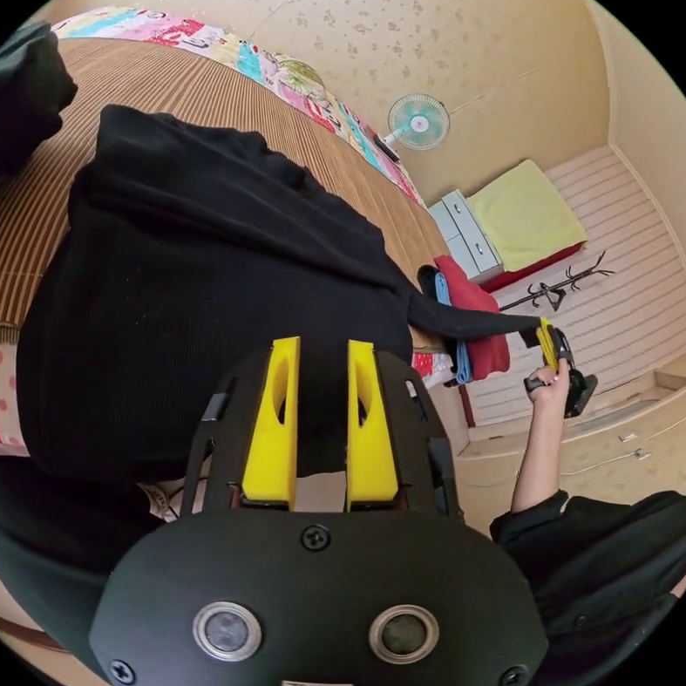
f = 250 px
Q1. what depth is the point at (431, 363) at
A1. 57.6 centimeters.

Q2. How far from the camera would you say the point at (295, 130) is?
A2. 53.0 centimeters.

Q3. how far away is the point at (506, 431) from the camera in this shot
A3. 227.7 centimeters.

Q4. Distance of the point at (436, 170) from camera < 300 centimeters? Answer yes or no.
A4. Yes.

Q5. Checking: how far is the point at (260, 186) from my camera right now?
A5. 29.0 centimeters.

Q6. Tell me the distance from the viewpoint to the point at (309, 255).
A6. 29.9 centimeters.

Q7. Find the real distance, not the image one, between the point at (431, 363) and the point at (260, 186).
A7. 51.1 centimeters.

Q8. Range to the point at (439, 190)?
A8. 216.9 centimeters.

